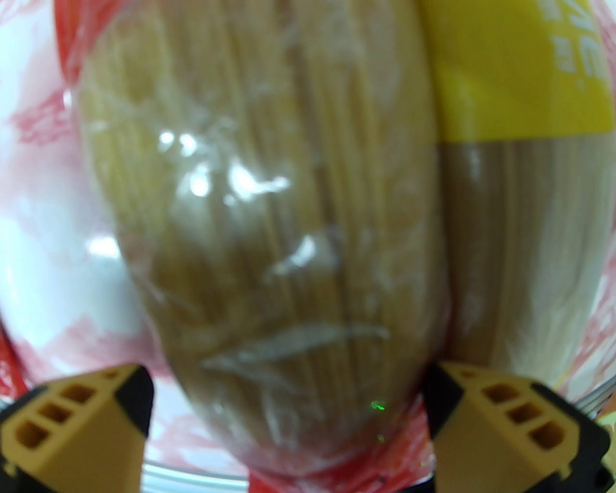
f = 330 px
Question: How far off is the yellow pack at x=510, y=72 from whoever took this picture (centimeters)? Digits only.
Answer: 5.0

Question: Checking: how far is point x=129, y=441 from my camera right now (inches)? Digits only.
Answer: 2.8

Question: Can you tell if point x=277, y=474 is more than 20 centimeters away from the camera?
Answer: No

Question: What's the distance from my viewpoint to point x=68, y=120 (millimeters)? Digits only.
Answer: 74

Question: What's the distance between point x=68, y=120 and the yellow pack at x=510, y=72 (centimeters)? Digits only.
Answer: 11.8

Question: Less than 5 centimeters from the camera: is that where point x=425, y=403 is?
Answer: No

